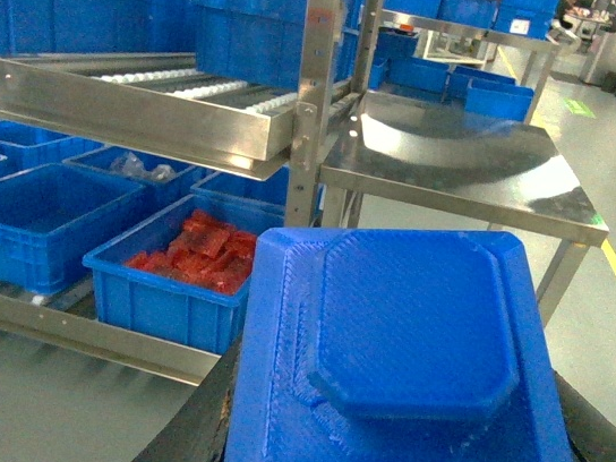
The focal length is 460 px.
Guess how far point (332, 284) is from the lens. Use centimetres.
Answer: Around 6.7 cm.
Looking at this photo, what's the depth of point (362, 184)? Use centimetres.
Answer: Around 86.6 cm.
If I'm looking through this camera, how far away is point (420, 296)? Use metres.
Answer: Around 0.066 m.
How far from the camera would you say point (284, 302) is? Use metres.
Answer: Around 0.070 m.
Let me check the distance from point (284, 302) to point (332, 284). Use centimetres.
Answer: Around 0.8 cm.
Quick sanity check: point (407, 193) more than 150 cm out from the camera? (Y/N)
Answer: N.
